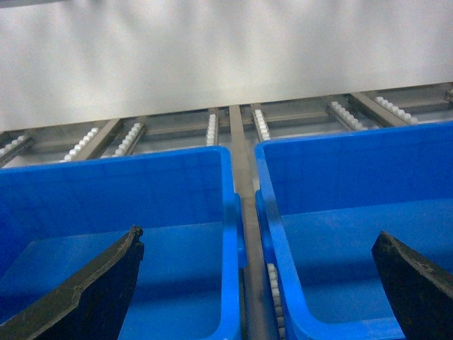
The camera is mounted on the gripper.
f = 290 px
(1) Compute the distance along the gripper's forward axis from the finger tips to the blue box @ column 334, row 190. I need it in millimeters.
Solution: 358 mm
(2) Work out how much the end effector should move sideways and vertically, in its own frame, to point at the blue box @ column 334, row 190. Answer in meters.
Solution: Right 0.169 m, down 0.208 m
